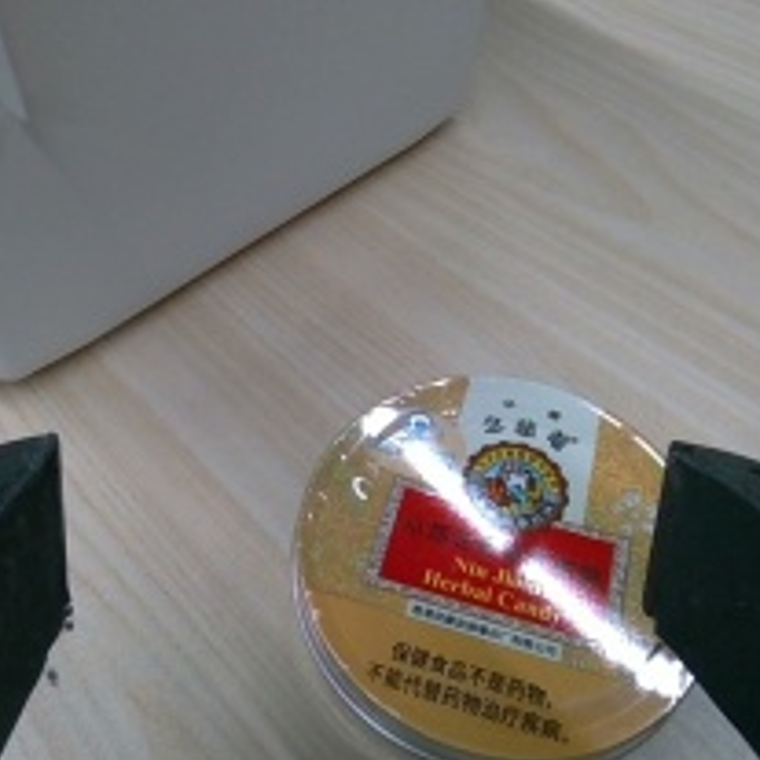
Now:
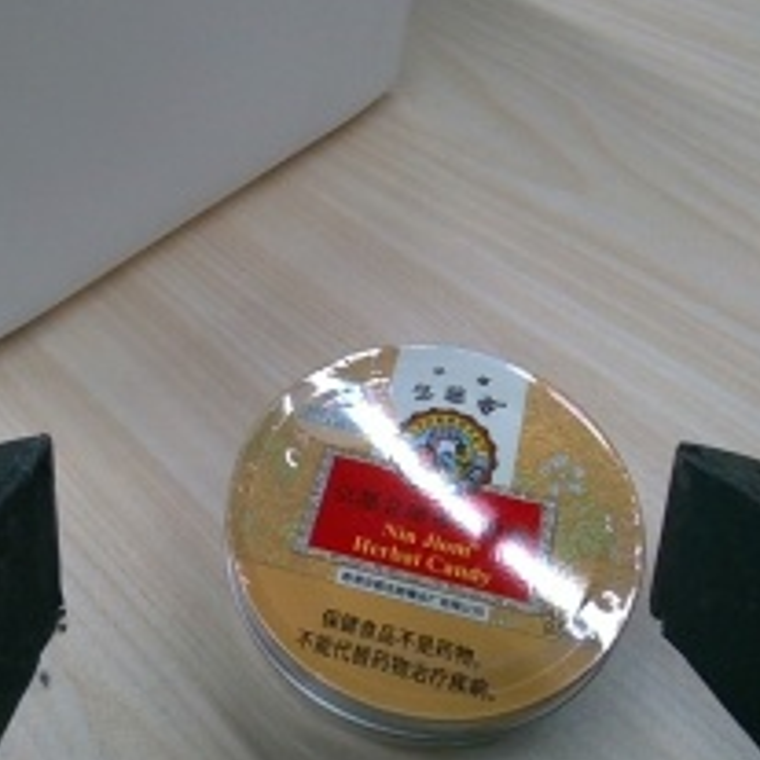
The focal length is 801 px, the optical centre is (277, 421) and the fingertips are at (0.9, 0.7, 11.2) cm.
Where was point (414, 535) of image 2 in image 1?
[484, 570]
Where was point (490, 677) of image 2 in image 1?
[562, 718]
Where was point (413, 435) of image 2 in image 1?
[483, 467]
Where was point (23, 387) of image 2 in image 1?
[88, 405]
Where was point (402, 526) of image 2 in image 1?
[472, 561]
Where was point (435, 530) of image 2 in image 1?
[505, 566]
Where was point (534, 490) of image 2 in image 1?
[606, 528]
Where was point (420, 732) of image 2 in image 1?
out of view
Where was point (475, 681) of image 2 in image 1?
[547, 721]
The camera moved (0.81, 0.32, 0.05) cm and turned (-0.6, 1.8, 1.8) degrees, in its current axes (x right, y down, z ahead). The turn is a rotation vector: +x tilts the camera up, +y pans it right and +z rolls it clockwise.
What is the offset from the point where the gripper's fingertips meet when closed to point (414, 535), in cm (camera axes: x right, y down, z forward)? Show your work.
In image 1: (484, 570)
Lens distortion: small
Without the rotation = (484, 570) rotated by (0.6, -1.8, -1.8) degrees = (461, 554)
Parallax in x = 461 - 414 = 47 px
Pixels from centre = 461 - 277 = 184 px
Depth = (focal length · move right - pixels from centre · move ahead) / parallax = (801 · 0.81 - 184 · 0.05) / 47 = (648.81 - 9.2) / 47 = 639.61 / 47 = 13.6 cm
Right of the camera = (x - centre x) · depth / focal length = (414 - 277) · 13.6 / 801 = 2.3 cm
Down from the camera = (y - centre y) · depth / focal length = (535 - 421) · 13.6 / 801 = 1.9 cm
Offset = (right, down, depth) - fingertips = (2.3, 1.9, 13.6) - (0.9, 0.7, 11.2) = (1.4, 1.2, 2.4) cm
Between the fingers? no
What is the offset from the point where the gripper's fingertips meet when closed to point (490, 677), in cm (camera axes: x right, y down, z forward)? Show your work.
In image 1: (562, 718)
Lens distortion: small
Without the rotation = (562, 718) rotated by (0.6, -1.8, -1.8) degrees = (542, 697)
Parallax in x = 542 - 490 = 52 px
Pixels from centre = 542 - 277 = 265 px
Depth = (focal length · move right - pixels from centre · move ahead) / parallax = (801 · 0.81 - 265 · 0.05) / 52 = (648.81 - 13.25) / 52 = 635.56 / 52 = 12.2 cm
Right of the camera = (x - centre x) · depth / focal length = (490 - 277) · 12.2 / 801 = 3.2 cm
Down from the camera = (y - centre y) · depth / focal length = (677 - 421) · 12.2 / 801 = 3.9 cm
Offset = (right, down, depth) - fingertips = (3.2, 3.9, 12.2) - (0.9, 0.7, 11.2) = (2.3, 3.2, 1.0) cm
Between the fingers? no
